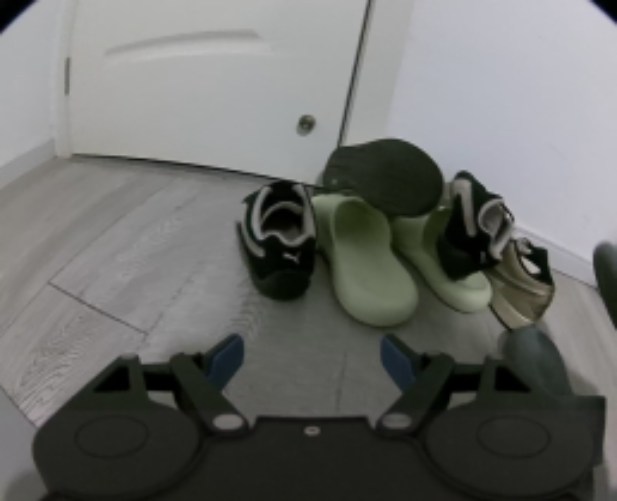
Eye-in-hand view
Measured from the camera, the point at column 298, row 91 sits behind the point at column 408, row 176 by 5 inches.
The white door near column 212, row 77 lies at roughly 17 inches from the camera.
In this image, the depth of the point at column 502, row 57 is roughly 12 inches.
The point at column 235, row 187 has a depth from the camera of 21 inches.
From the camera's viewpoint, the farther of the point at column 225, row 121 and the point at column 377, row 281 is the point at column 225, row 121.
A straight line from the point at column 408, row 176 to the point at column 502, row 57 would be 14 inches long.
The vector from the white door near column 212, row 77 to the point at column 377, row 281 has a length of 18 inches.
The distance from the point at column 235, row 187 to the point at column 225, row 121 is 5 inches.
